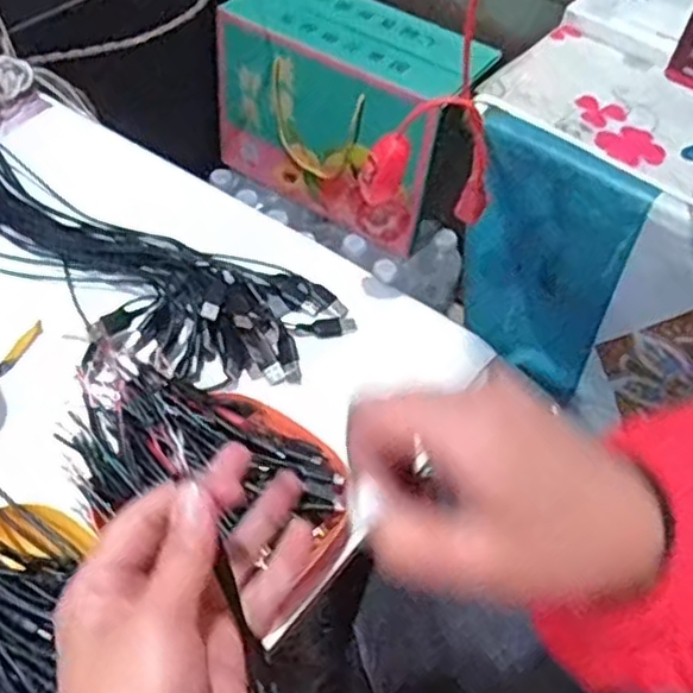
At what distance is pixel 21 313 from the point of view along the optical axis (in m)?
0.610

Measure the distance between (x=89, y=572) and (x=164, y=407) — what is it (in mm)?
205

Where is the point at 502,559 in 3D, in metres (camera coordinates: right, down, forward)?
(0.054, 0.073, 0.281)

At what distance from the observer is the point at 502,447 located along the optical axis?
0.281 meters

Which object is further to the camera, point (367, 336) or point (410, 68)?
point (410, 68)

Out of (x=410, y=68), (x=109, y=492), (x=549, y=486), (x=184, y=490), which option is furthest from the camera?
(x=410, y=68)

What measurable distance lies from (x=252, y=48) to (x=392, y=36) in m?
0.174

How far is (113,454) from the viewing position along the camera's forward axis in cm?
48.8

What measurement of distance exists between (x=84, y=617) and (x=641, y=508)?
0.681 ft

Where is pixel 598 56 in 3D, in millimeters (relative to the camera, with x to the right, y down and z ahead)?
(269, -310, 876)

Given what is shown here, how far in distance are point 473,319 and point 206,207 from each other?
401 mm

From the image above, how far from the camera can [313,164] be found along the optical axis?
1.082 metres

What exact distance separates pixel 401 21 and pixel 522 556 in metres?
0.882

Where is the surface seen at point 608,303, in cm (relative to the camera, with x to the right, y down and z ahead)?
(27.2, -4.5, 85.4)

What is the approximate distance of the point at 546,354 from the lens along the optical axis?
96.1 centimetres

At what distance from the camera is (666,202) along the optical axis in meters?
0.731

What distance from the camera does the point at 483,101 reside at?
80.7cm

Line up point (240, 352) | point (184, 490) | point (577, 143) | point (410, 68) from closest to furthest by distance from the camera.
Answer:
point (184, 490), point (240, 352), point (577, 143), point (410, 68)

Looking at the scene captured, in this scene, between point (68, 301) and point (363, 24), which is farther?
point (363, 24)

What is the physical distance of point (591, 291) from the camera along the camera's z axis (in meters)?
0.858

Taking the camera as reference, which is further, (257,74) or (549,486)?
(257,74)

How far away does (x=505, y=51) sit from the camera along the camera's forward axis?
101.0cm

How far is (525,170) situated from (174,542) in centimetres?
59.2
